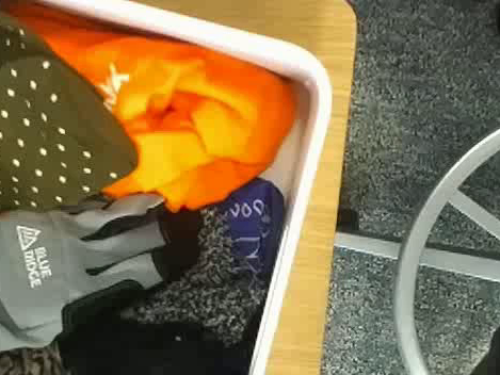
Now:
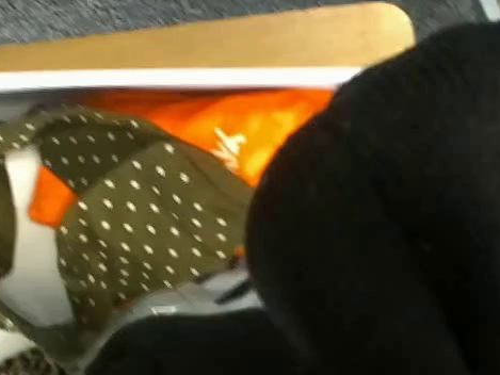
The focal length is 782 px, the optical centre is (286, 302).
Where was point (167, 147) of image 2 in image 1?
[45, 63]
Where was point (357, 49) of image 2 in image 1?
[294, 33]
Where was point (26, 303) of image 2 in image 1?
out of view
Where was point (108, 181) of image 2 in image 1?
out of view
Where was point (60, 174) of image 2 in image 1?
out of view
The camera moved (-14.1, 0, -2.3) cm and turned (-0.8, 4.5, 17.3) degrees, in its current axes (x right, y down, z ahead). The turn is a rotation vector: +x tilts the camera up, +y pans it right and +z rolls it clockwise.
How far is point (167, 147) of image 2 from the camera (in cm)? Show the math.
Same point in image 1: (45, 63)
Lens distortion: small
With the camera's turn undone = (45, 63) rotated by (0.8, -4.5, -17.3) degrees = (-89, 138)
Parallax in x = -89 − 167 = -256 px
Pixels from centre = -89 − 286 = -375 px
Depth = (focal length × move right − pixels from centre × move ahead) / parallax = (782 × (-14.1) − (-375) × (-2.3)) / (-256) = (-11026.2 − 862.5) / (-256) = -11888.7 / (-256) = 46.4 cm
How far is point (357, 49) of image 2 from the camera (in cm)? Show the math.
Same point in image 1: (294, 33)
Lens distortion: small
With the camera's turn undone = (294, 33) rotated by (0.8, -4.5, -17.3) degrees = (150, 38)
Parallax in x = 150 − 357 = -207 px
Pixels from centre = 150 − 286 = -136 px
Depth = (focal length × move right − pixels from centre × move ahead) / parallax = (782 × (-14.1) − (-136) × (-2.3)) / (-207) = (-11026.2 − 312.8) / (-207) = -11339 / (-207) = 54.8 cm
